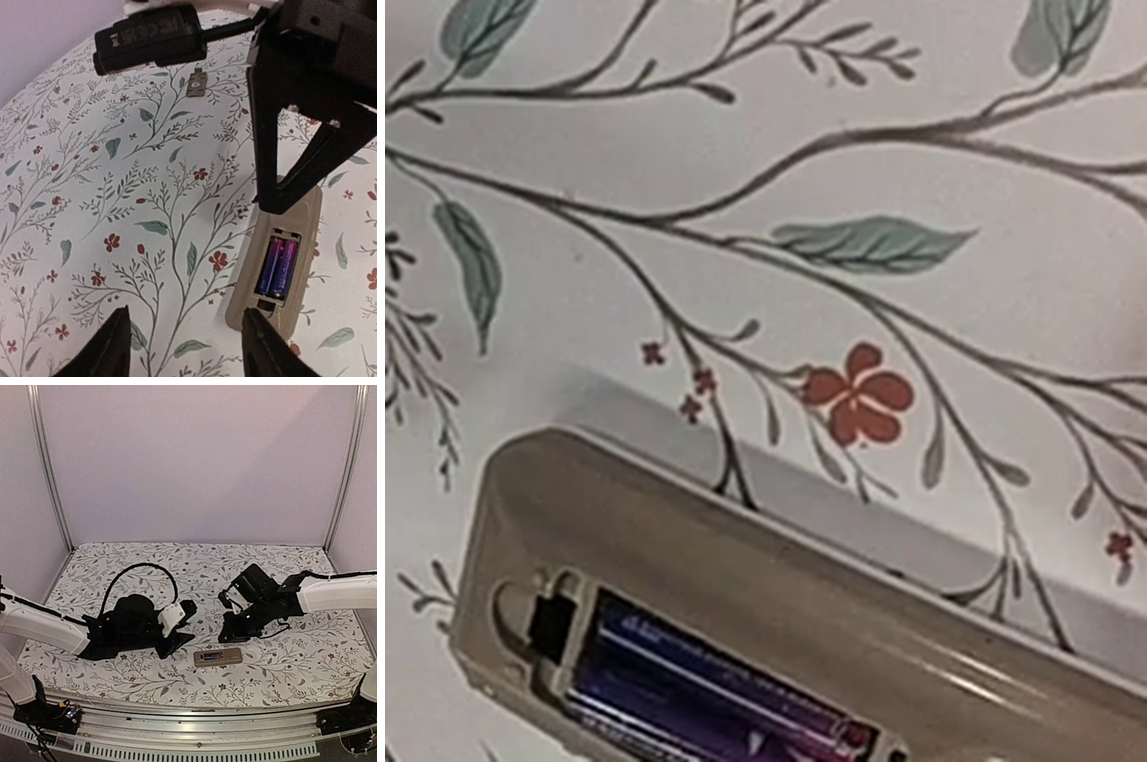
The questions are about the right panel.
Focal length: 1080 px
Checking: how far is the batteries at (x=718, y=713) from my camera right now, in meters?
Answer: 0.146
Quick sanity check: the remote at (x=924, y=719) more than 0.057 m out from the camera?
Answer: yes
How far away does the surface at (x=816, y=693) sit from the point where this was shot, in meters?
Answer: 0.140
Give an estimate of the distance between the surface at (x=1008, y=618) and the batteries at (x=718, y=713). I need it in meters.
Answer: 0.043
